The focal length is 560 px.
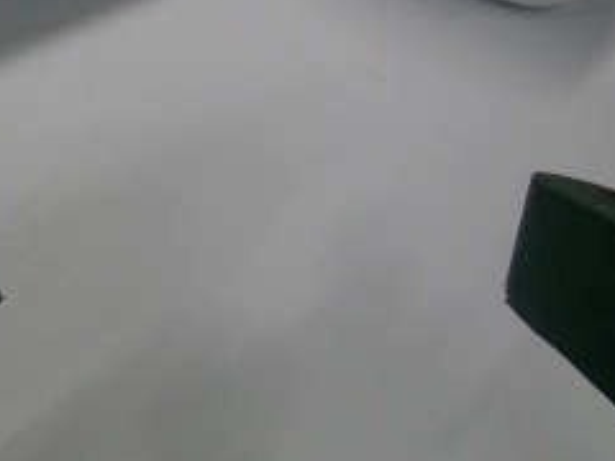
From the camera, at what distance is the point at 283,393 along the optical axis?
5.20 inches

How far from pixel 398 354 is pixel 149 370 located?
0.061m

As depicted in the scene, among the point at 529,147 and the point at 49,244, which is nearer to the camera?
the point at 49,244

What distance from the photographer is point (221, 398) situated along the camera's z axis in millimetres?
129

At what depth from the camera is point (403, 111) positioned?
7.66 inches

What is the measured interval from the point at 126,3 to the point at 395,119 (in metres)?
0.113

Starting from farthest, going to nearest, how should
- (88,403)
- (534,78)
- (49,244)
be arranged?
(534,78) → (49,244) → (88,403)

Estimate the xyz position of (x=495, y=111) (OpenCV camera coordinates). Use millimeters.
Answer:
(63, -41, 201)

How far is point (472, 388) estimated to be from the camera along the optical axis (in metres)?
0.142

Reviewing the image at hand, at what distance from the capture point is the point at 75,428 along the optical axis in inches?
4.65

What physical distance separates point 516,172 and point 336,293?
7.6 cm

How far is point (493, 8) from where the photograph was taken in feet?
0.781

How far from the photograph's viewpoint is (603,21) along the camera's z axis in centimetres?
24.3

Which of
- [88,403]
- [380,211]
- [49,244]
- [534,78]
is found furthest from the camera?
[534,78]

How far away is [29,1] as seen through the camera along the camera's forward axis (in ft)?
0.652

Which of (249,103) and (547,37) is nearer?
(249,103)

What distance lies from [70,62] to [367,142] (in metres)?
0.106

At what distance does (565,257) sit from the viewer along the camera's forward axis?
9.3cm

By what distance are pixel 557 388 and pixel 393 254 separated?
0.162ft

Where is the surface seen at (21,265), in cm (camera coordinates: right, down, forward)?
(-7.5, 0.9, 13.8)

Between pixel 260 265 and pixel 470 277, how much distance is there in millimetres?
57

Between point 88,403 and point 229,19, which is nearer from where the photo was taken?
point 88,403

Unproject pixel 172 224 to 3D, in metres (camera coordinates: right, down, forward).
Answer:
(-0.038, -0.002, 0.153)
